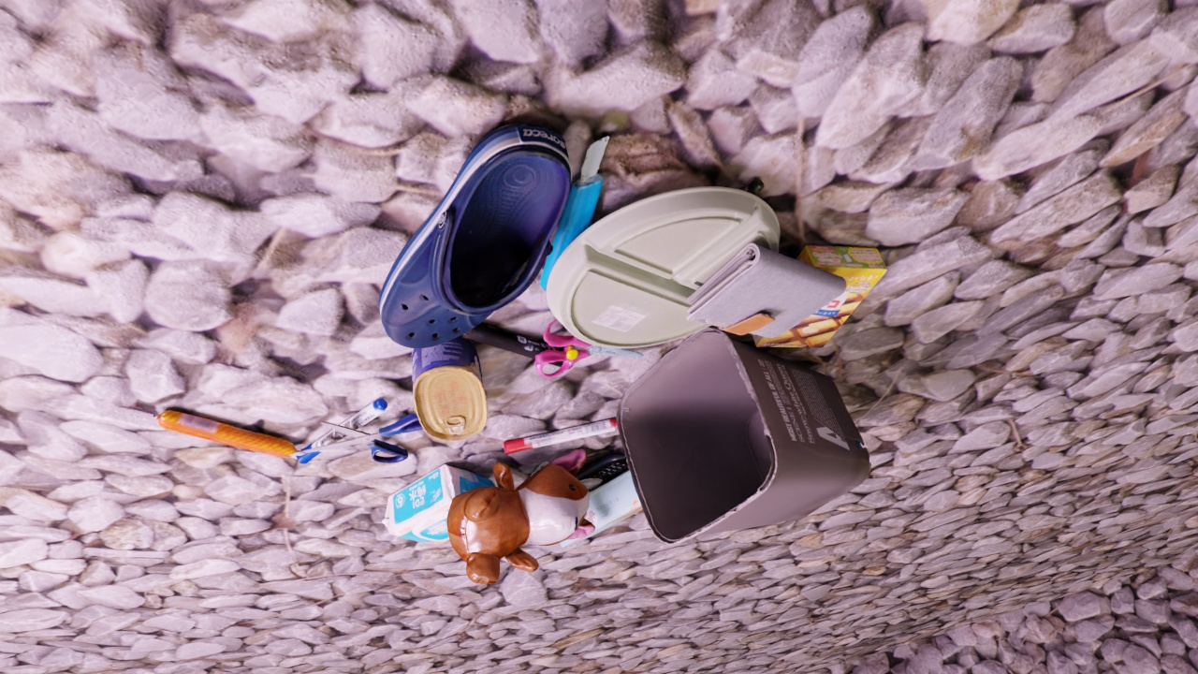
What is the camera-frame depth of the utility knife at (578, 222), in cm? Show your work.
Edges: (597, 140), (545, 289)
True size parallel to the image plane ~ 13.8 cm
Apparent size = sqrt((597 - 545)**2 + (289 - 140)**2) = 158 px
Focal length ~ 860 px
Distance from the camera = focal length * true size / apparent size = 860 * 13.8 / 158 = 75.1 cm
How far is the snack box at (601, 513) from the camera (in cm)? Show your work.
Edges: (560, 543), (639, 498)
True size parallel to the image plane ~ 12.7 cm
Apparent size = sqrt((639 - 560)**2 + (543 - 498)**2) = 91 px
Distance from the camera = focal length * true size / apparent size = 860 * 12.7 / 91 = 120.0 cm
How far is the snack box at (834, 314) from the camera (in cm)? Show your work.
Edges: (756, 345), (879, 251)
True size parallel to the image plane ~ 16.3 cm
Apparent size = sqrt((879 - 756)**2 + (345 - 251)**2) = 155 px
Distance from the camera = focal length * true size / apparent size = 860 * 16.3 / 155 = 90.4 cm
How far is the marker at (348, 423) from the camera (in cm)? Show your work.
Edges: (296, 459), (386, 401)
True size parallel to the image plane ~ 12.1 cm
Apparent size = sqrt((386 - 296)**2 + (459 - 401)**2) = 107 px
Distance from the camera = focal length * true size / apparent size = 860 * 12.1 / 107 = 97.3 cm
